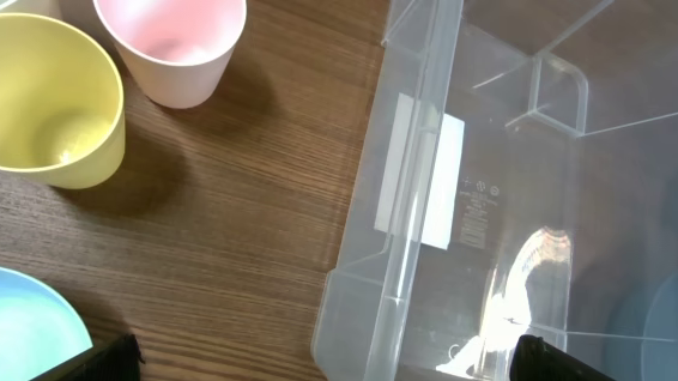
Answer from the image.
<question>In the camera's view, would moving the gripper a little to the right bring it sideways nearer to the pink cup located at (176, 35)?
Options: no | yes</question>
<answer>no</answer>
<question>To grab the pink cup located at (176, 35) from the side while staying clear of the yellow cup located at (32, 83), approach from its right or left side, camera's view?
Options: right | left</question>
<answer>right</answer>
